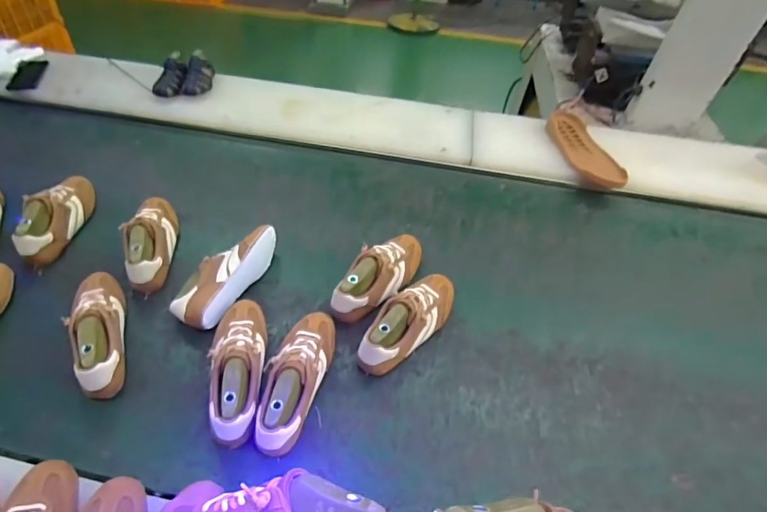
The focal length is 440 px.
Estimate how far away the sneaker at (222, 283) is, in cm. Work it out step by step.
Edge pixels: (272, 225), (182, 322)
True size across the line of sight ≈ 23.2 cm
Apparent size = √((272 − 182)² + (322 − 225)²) = 132 px
Distance = focal length × true size ÷ apparent size = 440 × 23.2 ÷ 132 = 77.3 cm
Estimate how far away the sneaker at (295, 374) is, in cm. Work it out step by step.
Edge pixels: (321, 312), (262, 453)
True size across the line of sight ≈ 22.6 cm
Apparent size = √((321 − 262)² + (453 − 312)²) = 153 px
Distance = focal length × true size ÷ apparent size = 440 × 22.6 ÷ 153 = 65.0 cm
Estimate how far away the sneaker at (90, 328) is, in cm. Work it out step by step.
Edge pixels: (95, 272), (94, 399)
True size across the line of sight ≈ 20.0 cm
Apparent size = √((95 − 94)² + (399 − 272)²) = 127 px
Distance = focal length × true size ÷ apparent size = 440 × 20.0 ÷ 127 = 69.3 cm
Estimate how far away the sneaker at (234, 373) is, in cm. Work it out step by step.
Edge pixels: (247, 299), (223, 445)
True size across the line of sight ≈ 22.1 cm
Apparent size = √((247 − 223)² + (445 − 299)²) = 148 px
Distance = focal length × true size ÷ apparent size = 440 × 22.1 ÷ 148 = 65.7 cm
